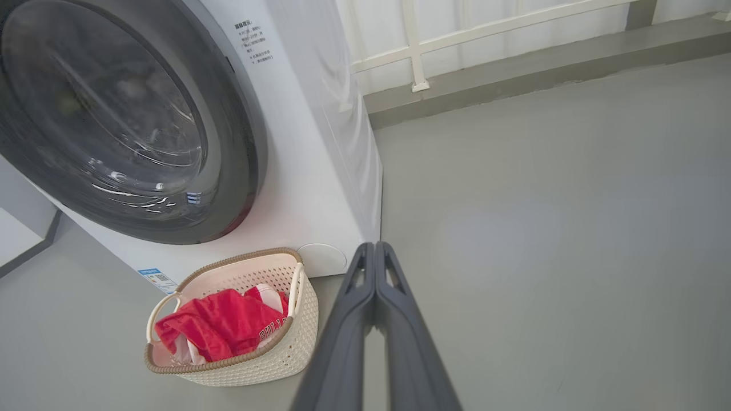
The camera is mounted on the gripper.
- Report the depth value at the spot at (328, 204).
- 46.7 cm
- The spot at (550, 30) — depth?
- 101.9 cm
- Need the farther of the spot at (268, 174) and the spot at (261, 109) from the camera.
- the spot at (268, 174)
